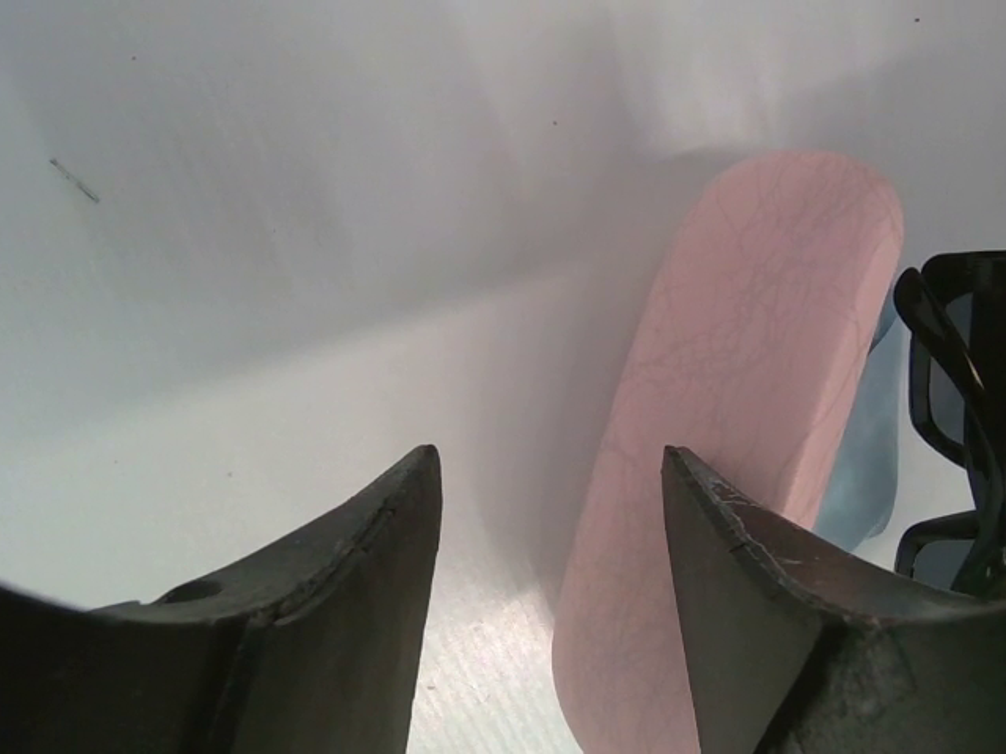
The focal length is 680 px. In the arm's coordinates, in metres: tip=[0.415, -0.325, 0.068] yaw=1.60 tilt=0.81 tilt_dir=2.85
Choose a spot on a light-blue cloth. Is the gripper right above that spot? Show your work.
Light-blue cloth: at (857, 495)
Going straight down, the gripper lands at: (494, 420)
Error right in the image ≈ 0.135 m
Error up in the image ≈ -0.036 m
Image right, in the arm's axes = (cos(yaw), sin(yaw)) = (cos(1.60), sin(1.60)) = (-0.029, 1.000)
Image up, in the arm's axes = (-sin(yaw), cos(yaw)) = (-1.000, -0.029)
Move = error right · image right + error up · image up = 0.135 · (-0.029, 1.000) + (-0.036) · (-1.000, -0.029) = (0.032, 0.136) m
Target = tip + move = (0.415, -0.325) + (0.032, 0.136) = (0.447, -0.189) m
Distance to move = √(0.032² + 0.136²) = 0.140 m
Lined up (within 0.02 m)? 0.140 ≥ 0.02, so no
